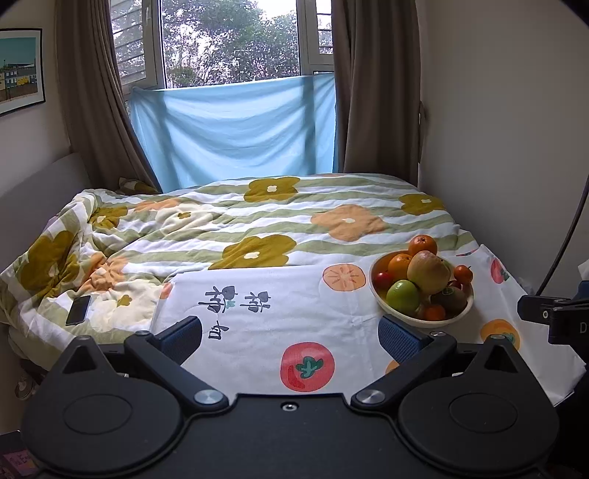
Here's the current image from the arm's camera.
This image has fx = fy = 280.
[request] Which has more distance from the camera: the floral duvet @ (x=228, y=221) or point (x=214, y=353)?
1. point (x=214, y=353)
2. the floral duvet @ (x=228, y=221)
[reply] 2
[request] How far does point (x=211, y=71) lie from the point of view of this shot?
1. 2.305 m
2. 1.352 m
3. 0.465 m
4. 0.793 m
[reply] 2
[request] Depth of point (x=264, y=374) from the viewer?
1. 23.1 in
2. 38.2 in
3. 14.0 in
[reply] 3
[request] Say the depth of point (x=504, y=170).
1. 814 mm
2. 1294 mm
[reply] 1
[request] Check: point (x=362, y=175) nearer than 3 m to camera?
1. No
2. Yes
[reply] 2
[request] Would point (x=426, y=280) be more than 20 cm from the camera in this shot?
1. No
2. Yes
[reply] 2
